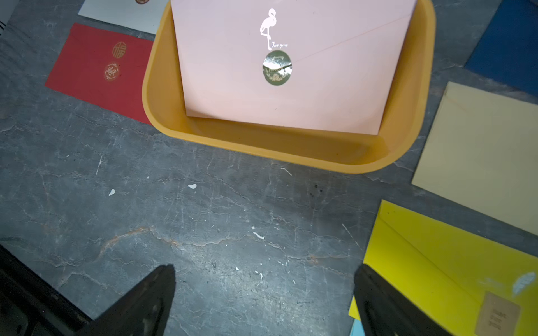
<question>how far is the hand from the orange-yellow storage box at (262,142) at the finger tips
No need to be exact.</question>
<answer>150 mm</answer>
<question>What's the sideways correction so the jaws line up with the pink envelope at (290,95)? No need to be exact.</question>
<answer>right by 26 mm</answer>
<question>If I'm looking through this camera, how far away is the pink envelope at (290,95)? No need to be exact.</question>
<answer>196 mm</answer>
